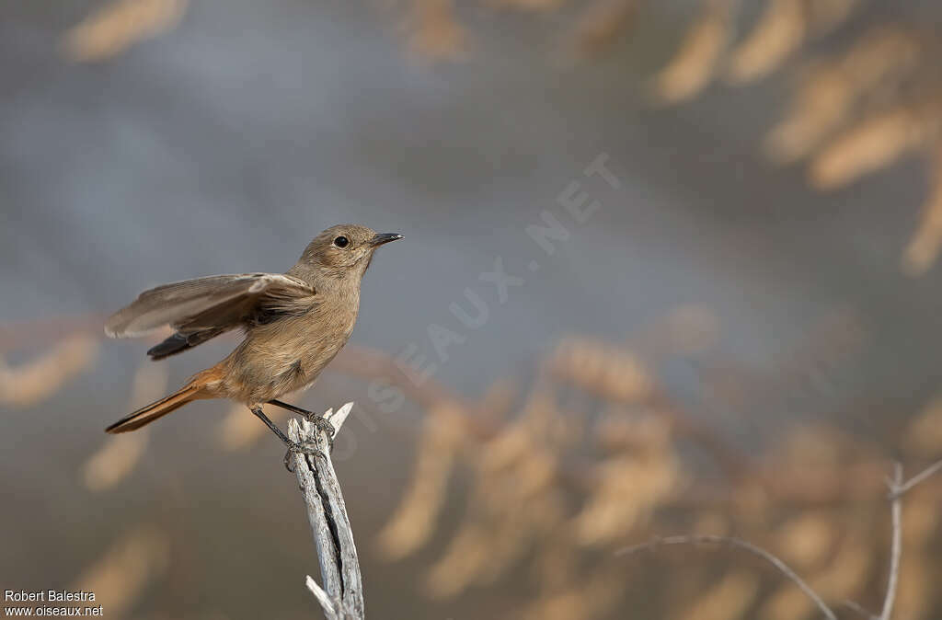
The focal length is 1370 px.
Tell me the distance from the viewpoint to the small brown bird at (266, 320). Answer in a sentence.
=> I'd say 21.4 inches.
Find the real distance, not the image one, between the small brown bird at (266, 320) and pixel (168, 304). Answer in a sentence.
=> The distance is about 2.8 inches.
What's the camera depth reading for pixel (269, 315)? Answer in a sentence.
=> The camera is 21.4 inches from pixel (269, 315).
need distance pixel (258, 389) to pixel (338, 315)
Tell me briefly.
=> Approximately 1.7 inches.
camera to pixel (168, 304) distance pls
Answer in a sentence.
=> Pixel (168, 304) sits about 18.7 inches away.
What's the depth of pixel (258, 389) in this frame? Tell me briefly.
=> 21.4 inches from the camera.
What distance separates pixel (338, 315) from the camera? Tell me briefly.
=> Roughly 21.4 inches.
